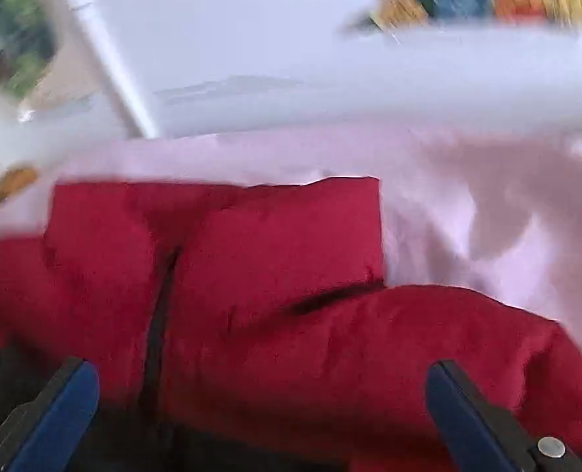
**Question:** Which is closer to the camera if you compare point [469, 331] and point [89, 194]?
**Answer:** point [469, 331]

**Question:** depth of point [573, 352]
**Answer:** 12.4 centimeters

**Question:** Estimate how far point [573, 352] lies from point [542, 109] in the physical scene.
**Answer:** 25.0 centimeters

